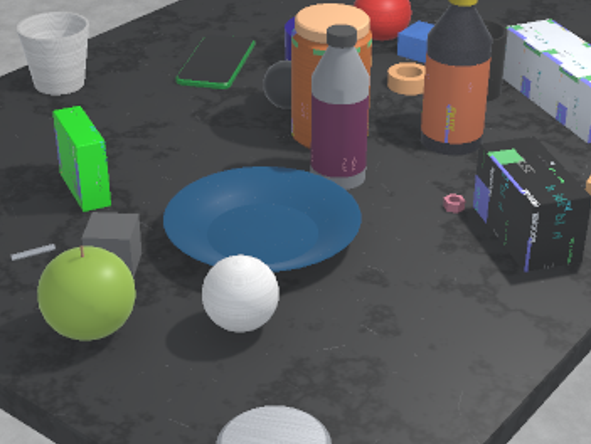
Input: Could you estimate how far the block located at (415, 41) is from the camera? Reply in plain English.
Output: From the look of it, the block located at (415, 41) is 1.49 m from the camera.
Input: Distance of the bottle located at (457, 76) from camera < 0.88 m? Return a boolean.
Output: false
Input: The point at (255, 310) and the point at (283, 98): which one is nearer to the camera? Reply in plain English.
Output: Out of the point at (255, 310) and the point at (283, 98), closest to the camera is the point at (255, 310).
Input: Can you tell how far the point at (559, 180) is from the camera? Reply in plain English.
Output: The photo places the point at (559, 180) at a depth of 1.10 m.
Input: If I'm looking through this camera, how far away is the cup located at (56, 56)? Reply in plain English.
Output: From the lens, the cup located at (56, 56) is about 1.38 m away.
